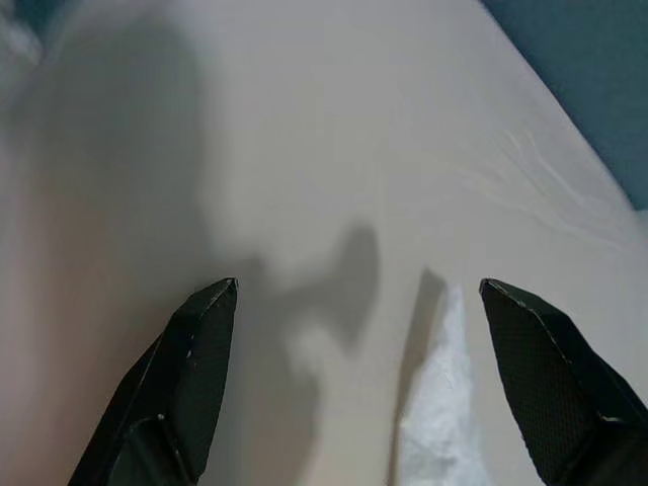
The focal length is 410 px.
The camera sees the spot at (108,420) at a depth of 6.3 cm.
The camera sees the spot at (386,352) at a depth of 14.6 cm.
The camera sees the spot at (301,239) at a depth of 13.4 cm.
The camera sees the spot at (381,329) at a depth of 14.8 cm.
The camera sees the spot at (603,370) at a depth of 7.2 cm.
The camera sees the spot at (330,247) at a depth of 14.2 cm.
